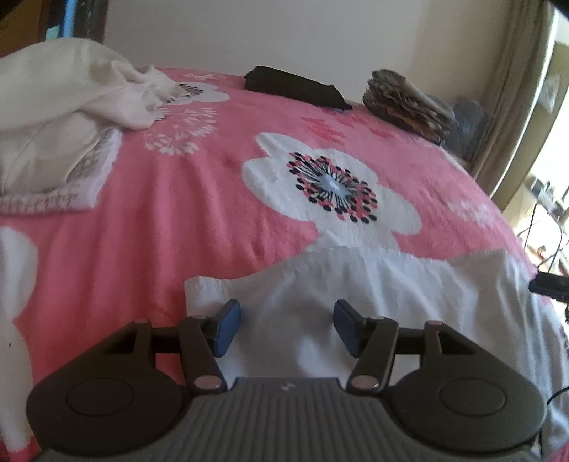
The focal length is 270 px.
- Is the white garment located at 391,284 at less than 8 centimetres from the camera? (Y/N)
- N
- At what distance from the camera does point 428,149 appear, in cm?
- 62.1 centimetres
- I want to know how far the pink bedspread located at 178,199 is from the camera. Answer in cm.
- 23.6 centimetres
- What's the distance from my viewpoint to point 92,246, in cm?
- 17.3 centimetres
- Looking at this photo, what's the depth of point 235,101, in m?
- 0.499 metres
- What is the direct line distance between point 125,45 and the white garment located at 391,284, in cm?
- 196.0 centimetres
